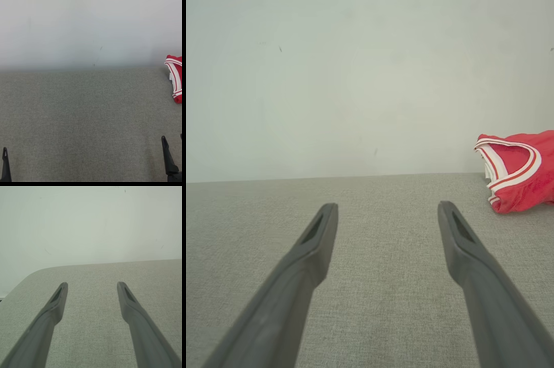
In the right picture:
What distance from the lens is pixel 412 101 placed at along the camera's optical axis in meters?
0.59

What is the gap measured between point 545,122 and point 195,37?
0.84m

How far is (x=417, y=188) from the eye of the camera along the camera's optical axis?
16.07 inches

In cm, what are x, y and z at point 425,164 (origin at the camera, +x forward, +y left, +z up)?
(64.6, -14.7, 5.1)

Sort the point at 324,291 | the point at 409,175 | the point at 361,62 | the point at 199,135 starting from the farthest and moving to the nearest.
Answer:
the point at 199,135 > the point at 361,62 > the point at 409,175 > the point at 324,291

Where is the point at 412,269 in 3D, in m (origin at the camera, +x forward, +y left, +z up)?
(0.242, -0.042, -0.085)

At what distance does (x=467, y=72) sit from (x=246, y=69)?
1.689 ft

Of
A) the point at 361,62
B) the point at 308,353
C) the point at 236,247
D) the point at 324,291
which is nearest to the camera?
the point at 308,353

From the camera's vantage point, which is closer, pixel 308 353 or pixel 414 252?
pixel 308 353

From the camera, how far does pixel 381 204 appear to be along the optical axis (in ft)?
1.20

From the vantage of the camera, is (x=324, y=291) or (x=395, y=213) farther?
(x=395, y=213)

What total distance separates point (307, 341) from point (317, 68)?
571 mm

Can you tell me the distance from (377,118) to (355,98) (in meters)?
0.07

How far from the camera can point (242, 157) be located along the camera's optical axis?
0.73m

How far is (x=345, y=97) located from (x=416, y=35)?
0.21 m

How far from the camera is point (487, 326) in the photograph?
5.8cm

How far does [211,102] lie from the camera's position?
2.260 feet

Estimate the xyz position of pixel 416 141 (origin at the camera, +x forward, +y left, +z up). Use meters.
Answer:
(0.627, -0.117, 0.109)

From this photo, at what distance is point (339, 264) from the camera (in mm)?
262

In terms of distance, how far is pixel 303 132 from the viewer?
67.5 cm

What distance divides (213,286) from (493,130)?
60.3 cm

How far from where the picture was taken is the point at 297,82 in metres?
0.63

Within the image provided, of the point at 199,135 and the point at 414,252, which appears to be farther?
the point at 199,135
